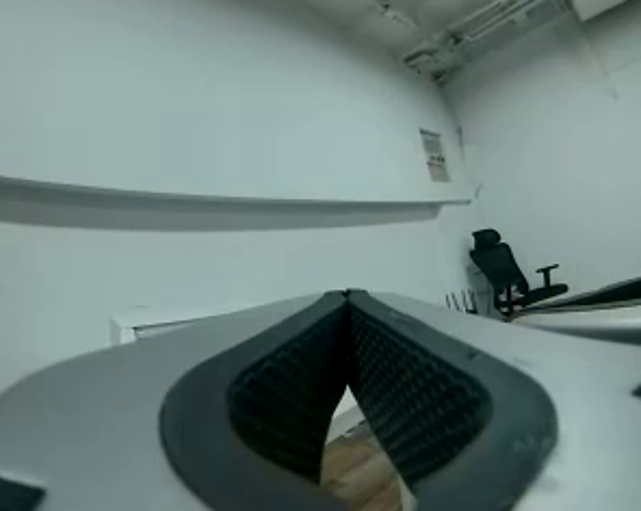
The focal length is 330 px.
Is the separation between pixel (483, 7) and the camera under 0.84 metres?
No
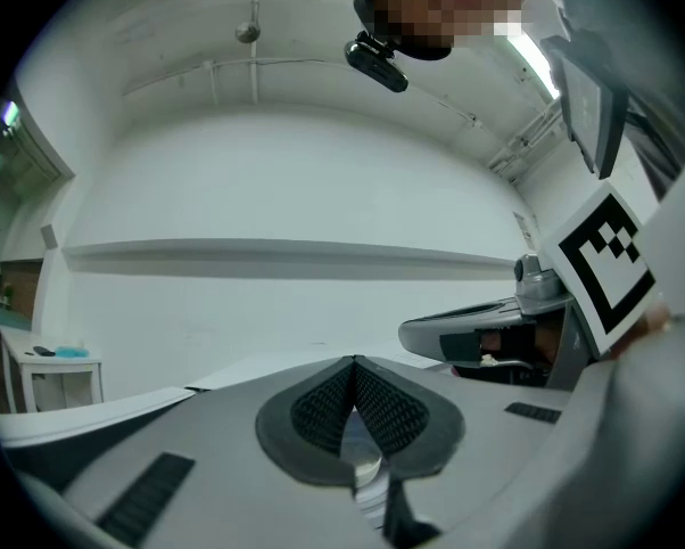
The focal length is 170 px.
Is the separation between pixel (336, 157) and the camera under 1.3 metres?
Yes
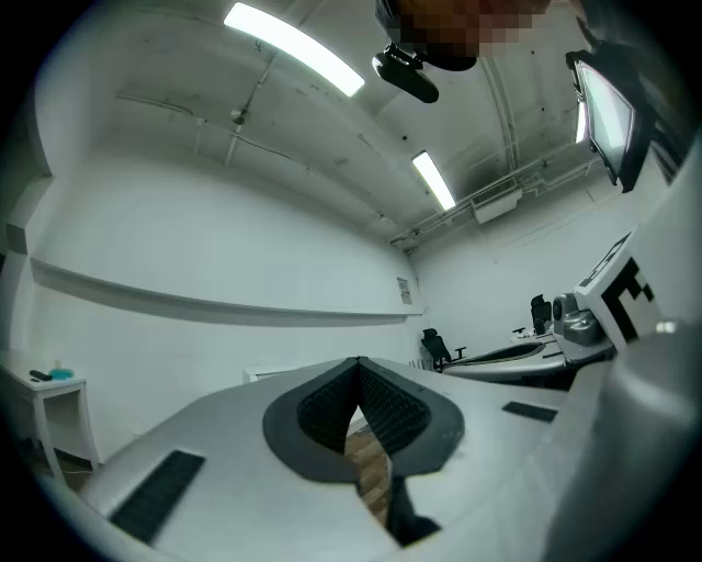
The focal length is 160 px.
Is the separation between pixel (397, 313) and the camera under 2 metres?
No
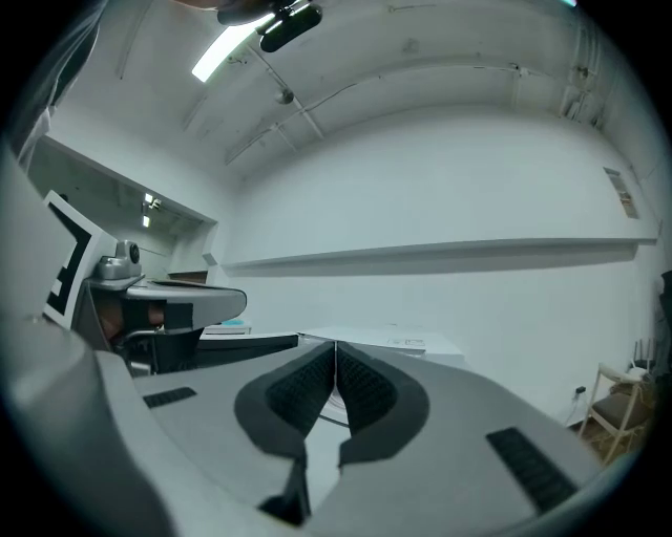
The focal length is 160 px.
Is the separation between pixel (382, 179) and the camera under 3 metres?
Yes
